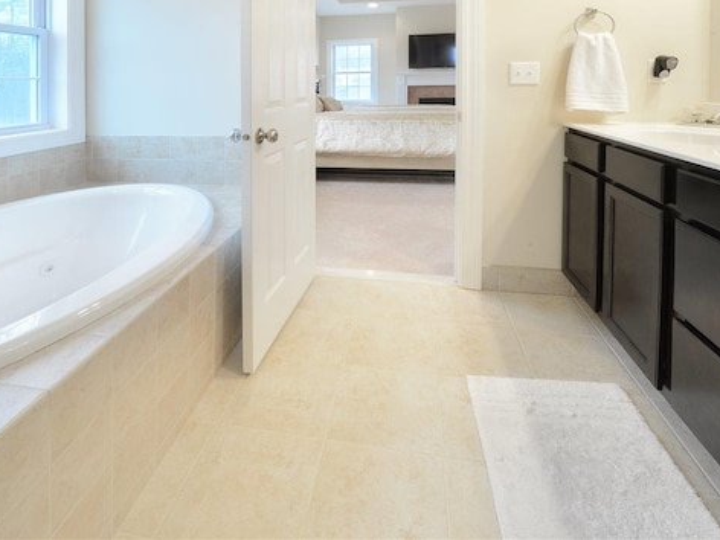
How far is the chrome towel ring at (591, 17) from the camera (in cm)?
252.3
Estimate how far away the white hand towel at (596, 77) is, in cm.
245.5
